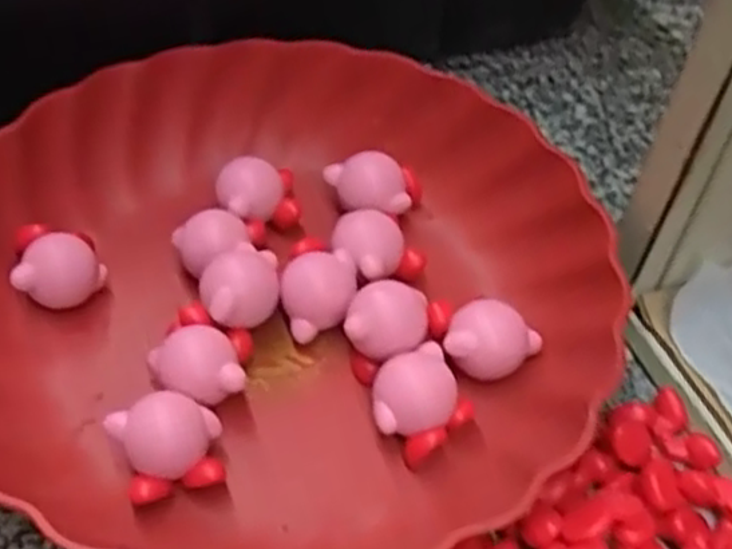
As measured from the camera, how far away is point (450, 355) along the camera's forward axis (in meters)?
0.33

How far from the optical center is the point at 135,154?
0.39m

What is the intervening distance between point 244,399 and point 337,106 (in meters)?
0.15

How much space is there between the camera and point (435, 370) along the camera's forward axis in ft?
1.04

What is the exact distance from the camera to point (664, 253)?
336 millimetres

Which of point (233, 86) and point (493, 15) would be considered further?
point (493, 15)

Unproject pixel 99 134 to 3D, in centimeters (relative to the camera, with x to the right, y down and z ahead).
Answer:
(-11.1, -5.8, 37.4)

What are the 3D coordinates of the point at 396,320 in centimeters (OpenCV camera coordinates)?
(1.1, 1.7, 32.6)

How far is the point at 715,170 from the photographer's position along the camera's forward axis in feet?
1.01

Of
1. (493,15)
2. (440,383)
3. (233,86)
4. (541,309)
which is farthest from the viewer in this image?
(493,15)

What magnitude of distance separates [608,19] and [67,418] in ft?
1.20

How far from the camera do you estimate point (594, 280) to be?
12.94 inches

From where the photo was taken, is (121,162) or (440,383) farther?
(121,162)

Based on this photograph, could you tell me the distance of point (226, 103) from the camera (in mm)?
408

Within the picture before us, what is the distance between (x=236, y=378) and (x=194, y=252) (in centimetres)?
6.6

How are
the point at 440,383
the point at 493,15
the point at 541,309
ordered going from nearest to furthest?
the point at 440,383, the point at 541,309, the point at 493,15

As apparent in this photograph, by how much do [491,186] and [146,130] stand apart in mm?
150

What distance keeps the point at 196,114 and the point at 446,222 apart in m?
0.12

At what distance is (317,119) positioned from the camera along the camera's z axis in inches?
16.28

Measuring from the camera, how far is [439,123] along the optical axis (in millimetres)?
398

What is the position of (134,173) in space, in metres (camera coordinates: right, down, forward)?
(-0.100, -0.044, 0.388)

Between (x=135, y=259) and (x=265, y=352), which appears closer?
(x=265, y=352)

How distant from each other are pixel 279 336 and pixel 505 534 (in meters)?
0.11
